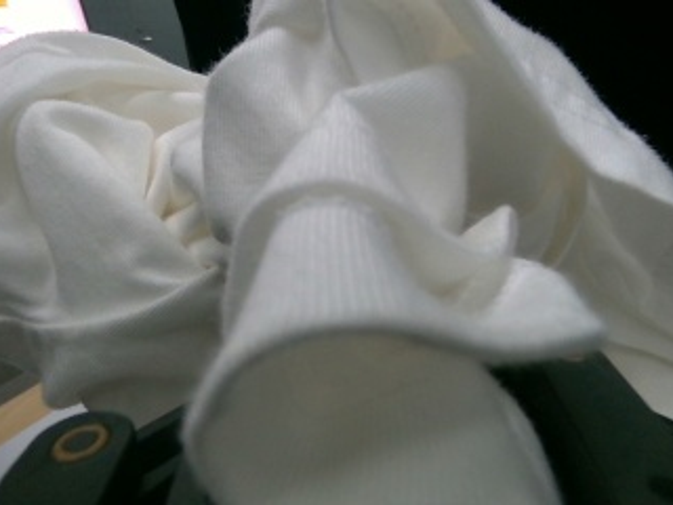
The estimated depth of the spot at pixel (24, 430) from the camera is 43.7cm.
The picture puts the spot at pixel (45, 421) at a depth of 43.5cm.
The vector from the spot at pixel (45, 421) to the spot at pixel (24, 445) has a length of 2.6cm.
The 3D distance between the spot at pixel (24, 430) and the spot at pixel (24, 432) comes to 1.1cm.
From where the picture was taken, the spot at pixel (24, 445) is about 41.4cm away.
